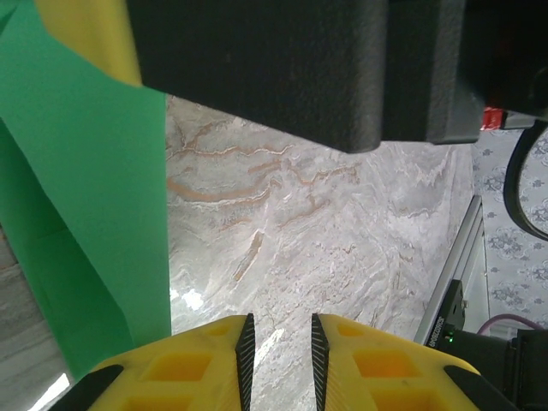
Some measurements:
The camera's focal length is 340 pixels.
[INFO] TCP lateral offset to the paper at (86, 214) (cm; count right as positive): -5.4
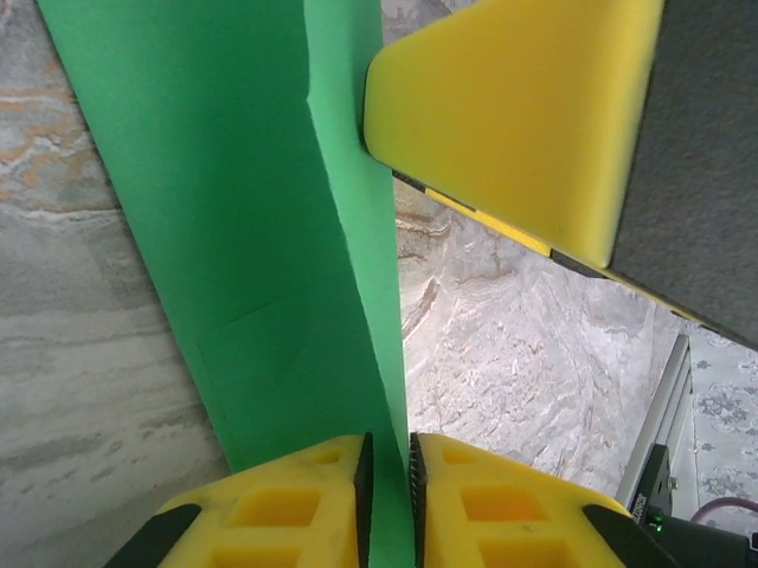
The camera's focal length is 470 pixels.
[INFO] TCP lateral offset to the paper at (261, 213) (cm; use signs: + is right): -2.1
